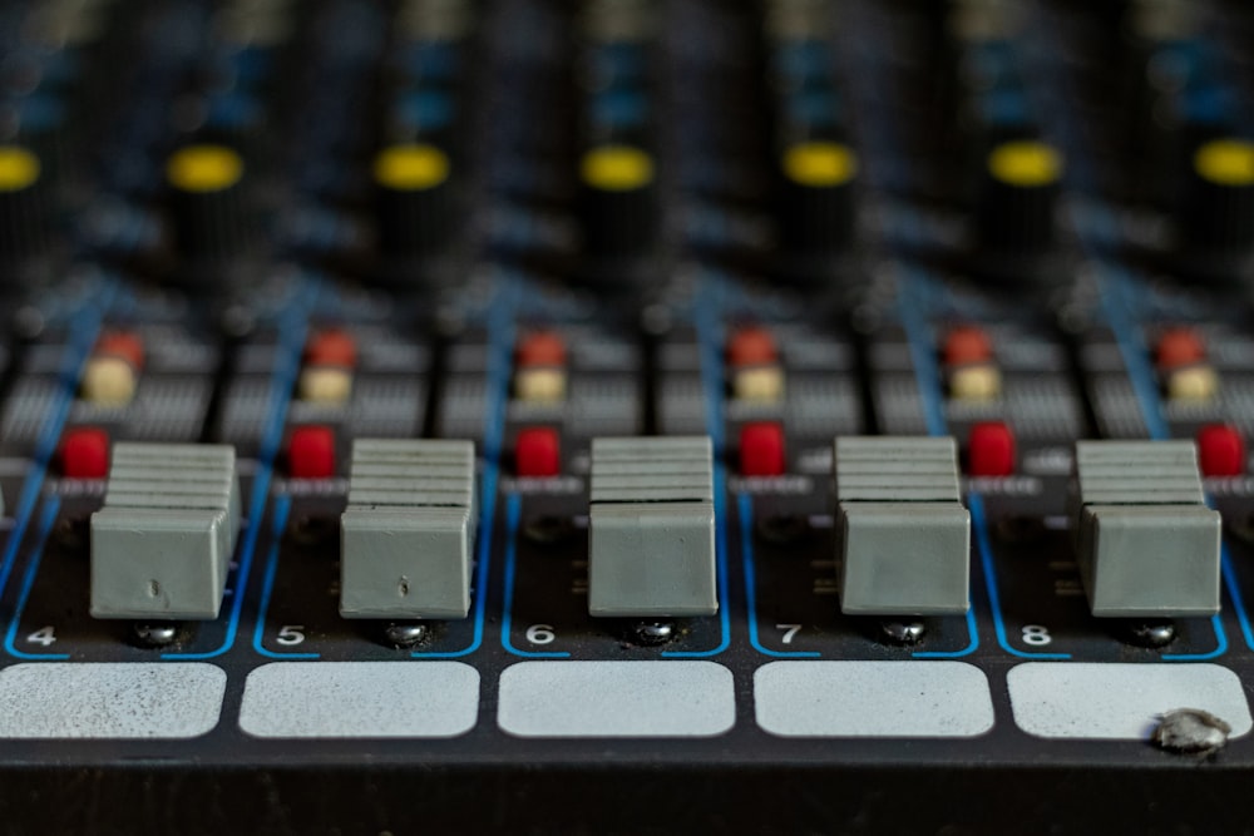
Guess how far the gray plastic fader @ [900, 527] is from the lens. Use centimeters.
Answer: Close to 25.5 centimeters.
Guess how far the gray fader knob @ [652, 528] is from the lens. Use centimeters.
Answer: Close to 25.5 centimeters.
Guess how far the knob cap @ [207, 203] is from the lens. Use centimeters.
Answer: Close to 30.5 centimeters.
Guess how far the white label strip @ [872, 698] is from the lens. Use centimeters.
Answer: Close to 25.4 centimeters.
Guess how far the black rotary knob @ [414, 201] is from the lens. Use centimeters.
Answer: Close to 30.5 centimeters.
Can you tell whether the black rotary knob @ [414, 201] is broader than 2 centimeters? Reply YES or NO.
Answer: NO
